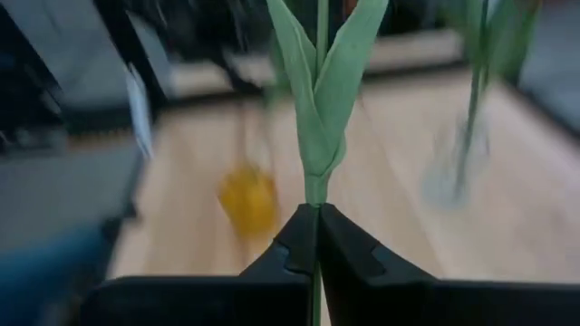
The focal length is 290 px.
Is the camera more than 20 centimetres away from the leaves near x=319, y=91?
Nope.
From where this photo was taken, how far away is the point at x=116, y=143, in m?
Around 0.613 metres.
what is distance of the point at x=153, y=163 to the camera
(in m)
0.502 metres or so.
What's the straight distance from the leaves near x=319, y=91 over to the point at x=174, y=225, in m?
Roughly 0.370 metres in a straight line.
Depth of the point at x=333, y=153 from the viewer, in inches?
It's 4.3 inches away.
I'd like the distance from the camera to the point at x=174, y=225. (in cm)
I'd say 41.3 centimetres.
